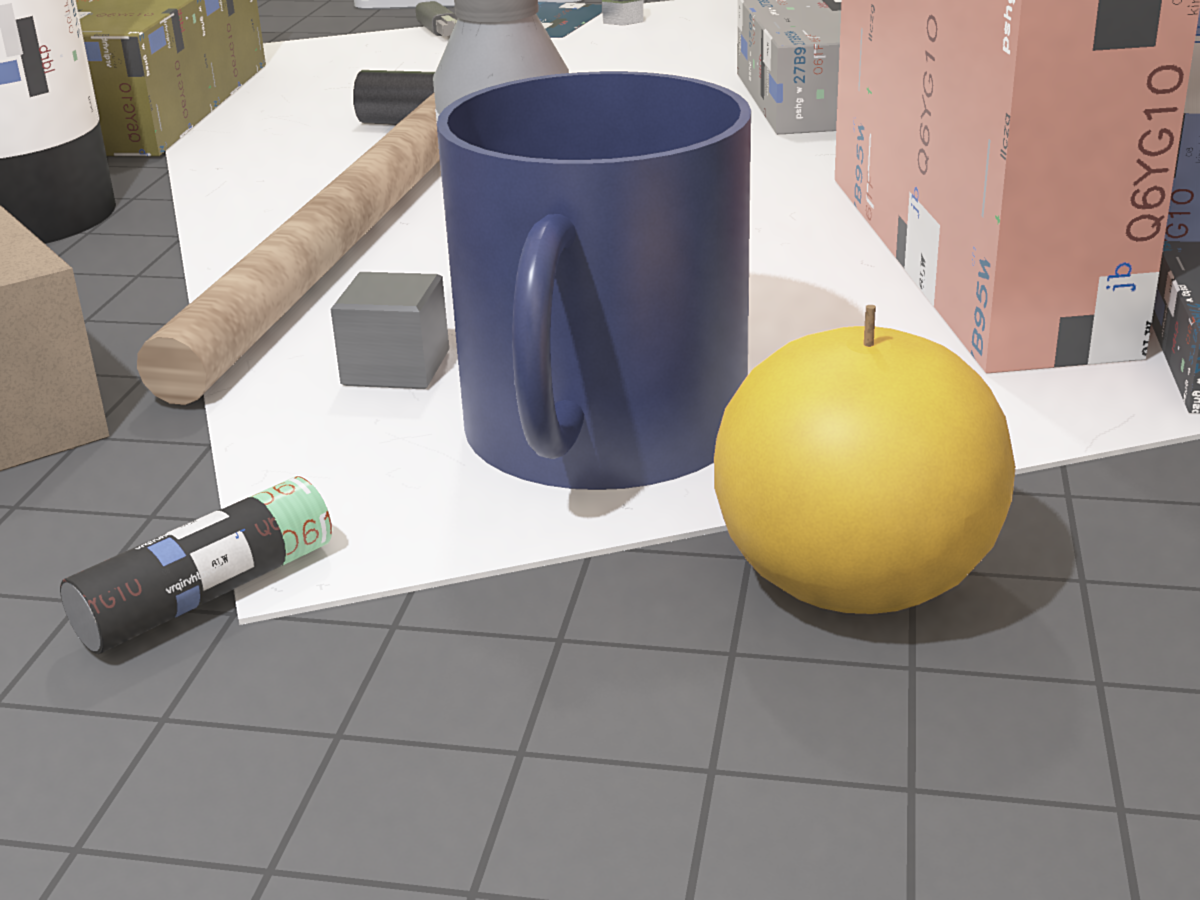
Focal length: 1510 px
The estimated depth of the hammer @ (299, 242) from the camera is 570 millimeters.
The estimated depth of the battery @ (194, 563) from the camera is 390 millimeters.
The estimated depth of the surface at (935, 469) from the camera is 352 millimeters.
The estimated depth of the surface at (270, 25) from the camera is 987 millimeters.
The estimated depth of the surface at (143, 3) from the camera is 774 millimeters.
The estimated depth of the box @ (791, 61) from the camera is 722 millimeters.
